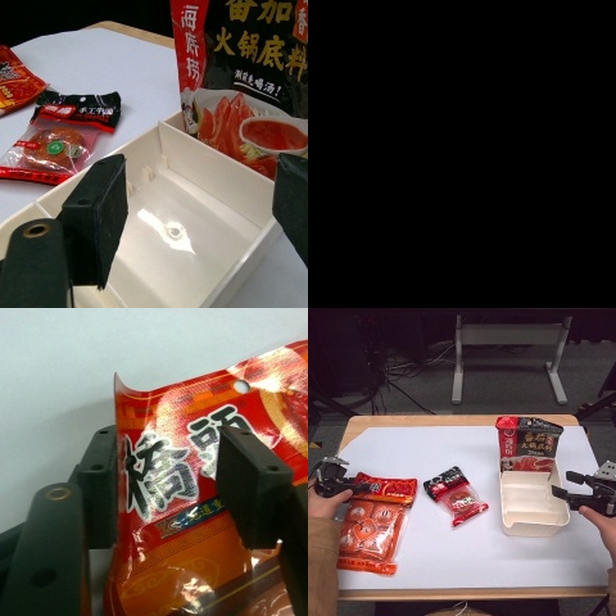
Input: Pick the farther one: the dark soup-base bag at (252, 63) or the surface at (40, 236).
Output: the dark soup-base bag at (252, 63)
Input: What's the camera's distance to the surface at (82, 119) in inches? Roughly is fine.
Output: ~14 inches
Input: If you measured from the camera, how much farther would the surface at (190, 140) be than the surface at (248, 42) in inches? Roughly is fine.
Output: ~2 inches
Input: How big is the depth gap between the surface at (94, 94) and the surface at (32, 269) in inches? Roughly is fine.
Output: ~14 inches
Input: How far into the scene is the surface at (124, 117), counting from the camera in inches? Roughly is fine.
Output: ~14 inches
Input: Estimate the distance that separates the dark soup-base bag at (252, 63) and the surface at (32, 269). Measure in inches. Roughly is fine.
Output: ~7 inches
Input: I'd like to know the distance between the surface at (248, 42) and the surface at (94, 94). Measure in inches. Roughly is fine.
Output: ~11 inches
